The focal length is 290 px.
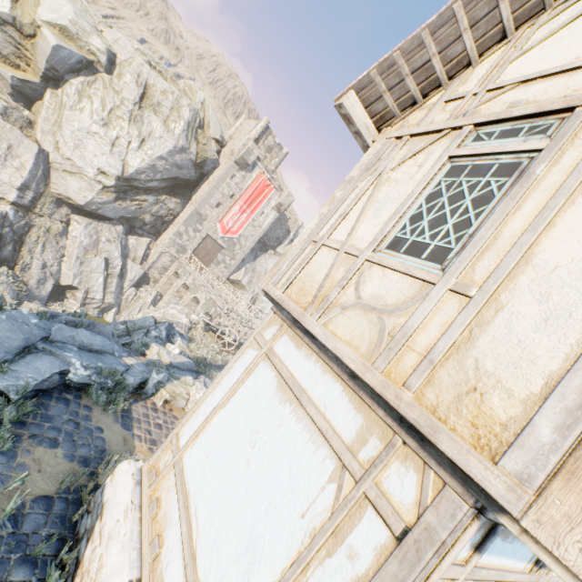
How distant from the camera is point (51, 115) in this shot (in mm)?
23547

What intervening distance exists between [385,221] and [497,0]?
3.16 m

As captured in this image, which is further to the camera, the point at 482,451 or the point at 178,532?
the point at 178,532

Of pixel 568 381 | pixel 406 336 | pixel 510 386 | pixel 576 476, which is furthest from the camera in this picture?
pixel 406 336

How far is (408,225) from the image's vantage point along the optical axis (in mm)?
3018

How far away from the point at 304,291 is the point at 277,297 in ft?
1.35

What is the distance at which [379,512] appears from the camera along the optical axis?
1915 mm

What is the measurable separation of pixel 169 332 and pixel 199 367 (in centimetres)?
228

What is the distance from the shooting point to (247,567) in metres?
2.33

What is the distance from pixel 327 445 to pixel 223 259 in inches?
1388

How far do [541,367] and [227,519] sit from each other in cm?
283

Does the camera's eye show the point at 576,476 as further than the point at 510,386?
No

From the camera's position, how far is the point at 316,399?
2.81m

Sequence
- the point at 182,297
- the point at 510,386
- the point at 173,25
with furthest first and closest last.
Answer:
1. the point at 173,25
2. the point at 182,297
3. the point at 510,386

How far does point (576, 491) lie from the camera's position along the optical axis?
4.32ft

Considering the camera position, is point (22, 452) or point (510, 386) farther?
point (22, 452)

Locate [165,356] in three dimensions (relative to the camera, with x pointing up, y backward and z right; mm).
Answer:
(-2092, -9234, -3968)

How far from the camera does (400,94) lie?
14.4ft

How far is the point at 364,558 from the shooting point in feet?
6.10

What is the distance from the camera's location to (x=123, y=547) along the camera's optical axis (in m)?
3.11

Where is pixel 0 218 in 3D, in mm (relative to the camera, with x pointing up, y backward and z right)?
(5035, -20266, -20234)

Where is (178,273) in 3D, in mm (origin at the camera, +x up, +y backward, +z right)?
(1927, -31625, -12205)

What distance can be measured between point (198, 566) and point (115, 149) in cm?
3017
